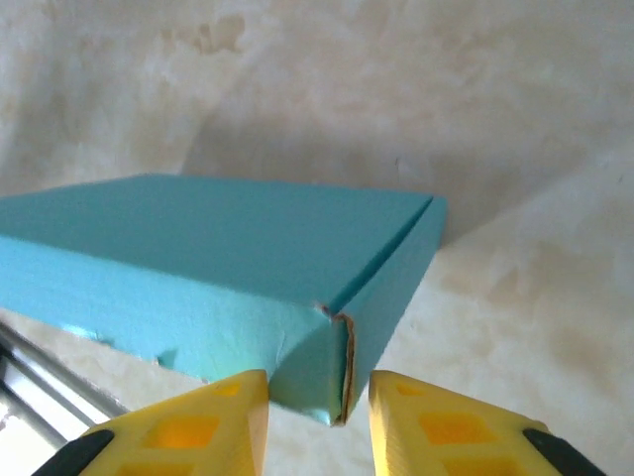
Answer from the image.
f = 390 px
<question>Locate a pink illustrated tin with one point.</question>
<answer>Not in this picture.</answer>
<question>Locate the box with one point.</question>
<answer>column 198, row 248</answer>
